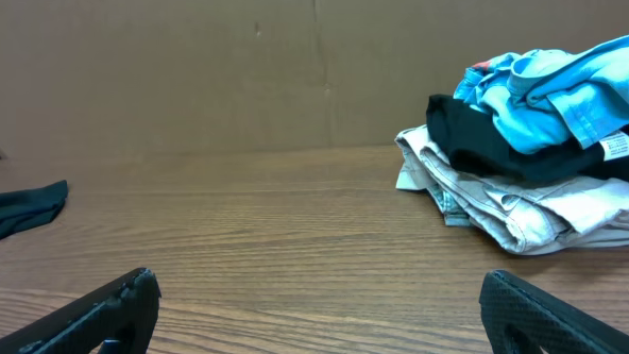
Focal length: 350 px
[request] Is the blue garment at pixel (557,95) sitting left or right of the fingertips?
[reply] Right
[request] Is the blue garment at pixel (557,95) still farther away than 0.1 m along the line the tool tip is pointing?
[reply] Yes
